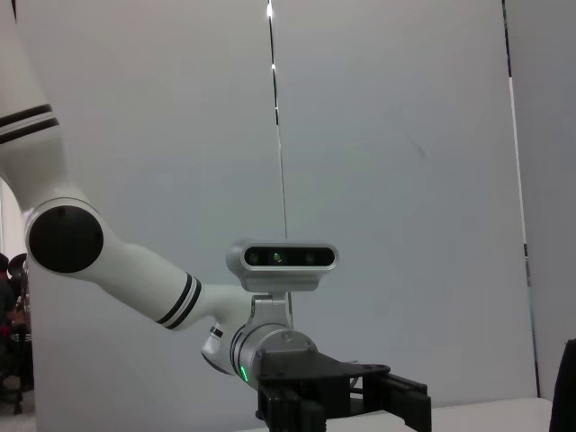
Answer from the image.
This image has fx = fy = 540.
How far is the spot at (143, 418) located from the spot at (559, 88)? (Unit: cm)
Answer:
79.3
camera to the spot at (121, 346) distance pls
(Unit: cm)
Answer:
83.6
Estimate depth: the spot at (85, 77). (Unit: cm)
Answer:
85.4
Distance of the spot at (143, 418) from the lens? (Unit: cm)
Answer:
83.5
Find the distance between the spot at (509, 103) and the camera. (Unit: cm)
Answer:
92.8
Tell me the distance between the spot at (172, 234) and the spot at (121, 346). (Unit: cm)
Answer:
18.5
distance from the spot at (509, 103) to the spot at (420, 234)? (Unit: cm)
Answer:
27.0
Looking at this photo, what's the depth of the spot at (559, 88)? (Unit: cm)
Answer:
81.0
